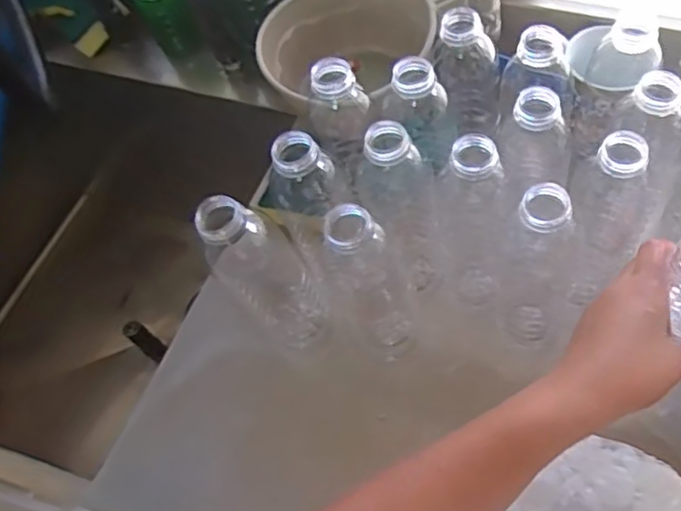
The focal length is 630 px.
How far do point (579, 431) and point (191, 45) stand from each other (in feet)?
2.182

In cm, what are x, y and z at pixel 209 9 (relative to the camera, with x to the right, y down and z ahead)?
(-13.1, -26.3, 71.4)

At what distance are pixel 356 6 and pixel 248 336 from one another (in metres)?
0.390

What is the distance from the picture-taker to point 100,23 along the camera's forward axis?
2.627 feet

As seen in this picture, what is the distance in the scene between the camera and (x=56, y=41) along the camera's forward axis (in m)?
0.823

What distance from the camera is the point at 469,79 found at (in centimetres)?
50.6

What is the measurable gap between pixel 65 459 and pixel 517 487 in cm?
80.9

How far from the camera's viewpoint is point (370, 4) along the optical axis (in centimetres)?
72.9

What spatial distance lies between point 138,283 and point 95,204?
0.531 ft

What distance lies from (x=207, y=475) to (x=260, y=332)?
0.425 feet

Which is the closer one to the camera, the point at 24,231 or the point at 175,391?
the point at 175,391

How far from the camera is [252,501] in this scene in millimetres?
547

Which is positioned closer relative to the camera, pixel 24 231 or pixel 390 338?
pixel 390 338

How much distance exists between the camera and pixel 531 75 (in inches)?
18.40

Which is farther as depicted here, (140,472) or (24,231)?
(24,231)

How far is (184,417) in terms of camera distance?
1.881ft

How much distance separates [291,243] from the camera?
20.79 inches

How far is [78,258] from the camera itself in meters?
1.075

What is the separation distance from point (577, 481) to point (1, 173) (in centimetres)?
79.2

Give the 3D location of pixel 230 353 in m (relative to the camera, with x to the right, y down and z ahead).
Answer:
(-0.093, 0.090, 0.594)

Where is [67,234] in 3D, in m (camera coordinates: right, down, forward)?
(-0.420, -0.031, 1.091)
